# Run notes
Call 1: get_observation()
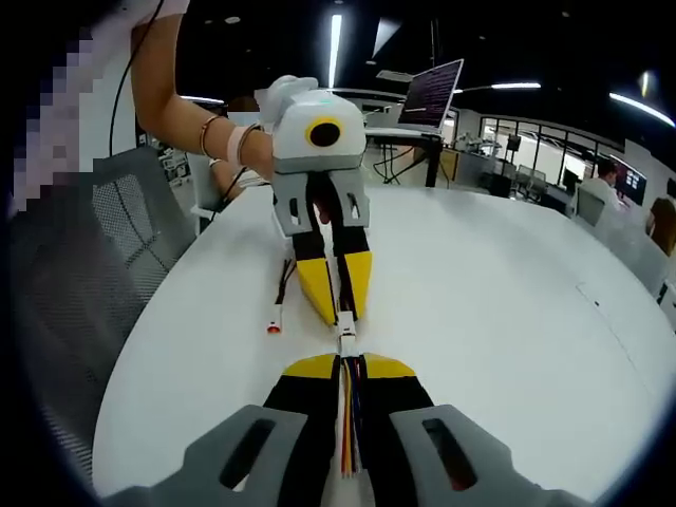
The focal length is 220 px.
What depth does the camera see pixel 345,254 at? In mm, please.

Approximately 163 millimetres.

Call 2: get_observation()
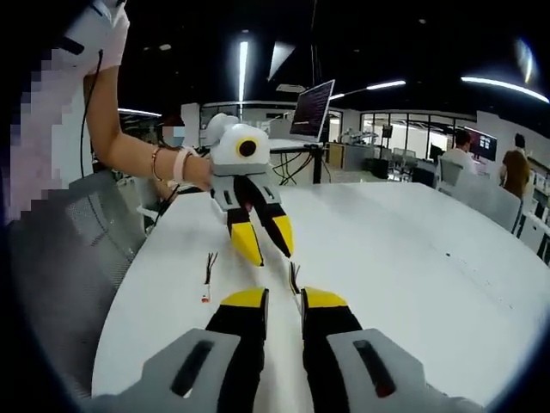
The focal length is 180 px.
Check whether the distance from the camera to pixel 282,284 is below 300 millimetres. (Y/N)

Y.

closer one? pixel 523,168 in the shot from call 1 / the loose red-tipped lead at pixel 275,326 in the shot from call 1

The loose red-tipped lead at pixel 275,326 in the shot from call 1.

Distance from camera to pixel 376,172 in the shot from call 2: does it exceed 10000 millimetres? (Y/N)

N.

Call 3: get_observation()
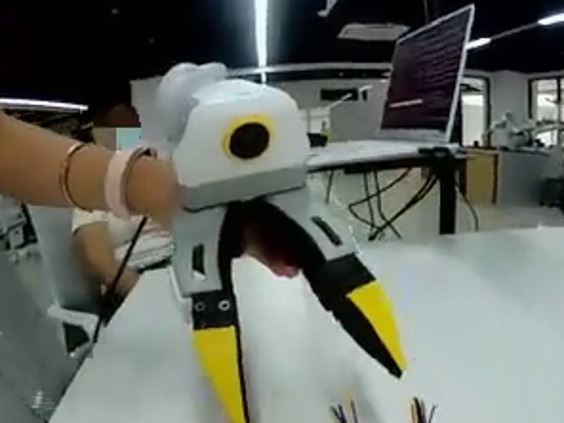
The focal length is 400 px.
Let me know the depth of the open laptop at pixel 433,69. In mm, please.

Approximately 662 millimetres.

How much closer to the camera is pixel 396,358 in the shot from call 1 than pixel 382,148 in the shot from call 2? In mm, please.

4504 millimetres.

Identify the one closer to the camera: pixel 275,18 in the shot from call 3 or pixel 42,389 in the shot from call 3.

Pixel 42,389 in the shot from call 3.

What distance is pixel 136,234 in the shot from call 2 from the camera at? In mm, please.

Approximately 287 millimetres.

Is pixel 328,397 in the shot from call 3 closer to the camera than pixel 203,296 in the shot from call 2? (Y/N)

N.

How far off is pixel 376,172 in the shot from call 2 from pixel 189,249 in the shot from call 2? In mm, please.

Approximately 5006 millimetres.

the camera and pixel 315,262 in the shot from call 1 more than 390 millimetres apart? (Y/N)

N.

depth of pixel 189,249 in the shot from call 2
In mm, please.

Approximately 287 millimetres.

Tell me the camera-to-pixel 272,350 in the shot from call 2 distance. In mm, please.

Approximately 138 millimetres.

